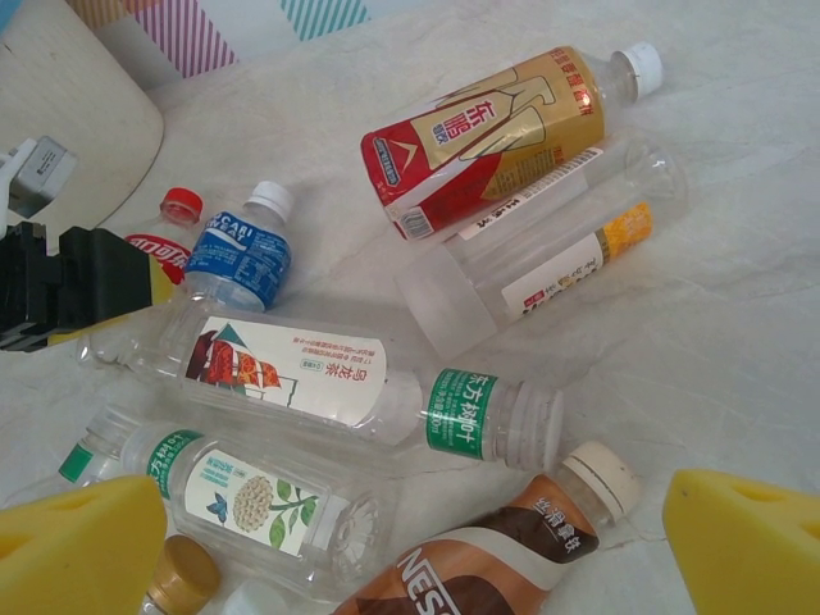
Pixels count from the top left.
Distance from the fingertips to the brown-label bottle at <496, 564>: 124 mm.
Horizontally, the gold cap at <186, 579> is offset from the gripper to the left.
Viewed through the wrist-mounted camera, the gold cap at <186, 579> is displaced vertically from the gripper's boresight by 162 mm down.
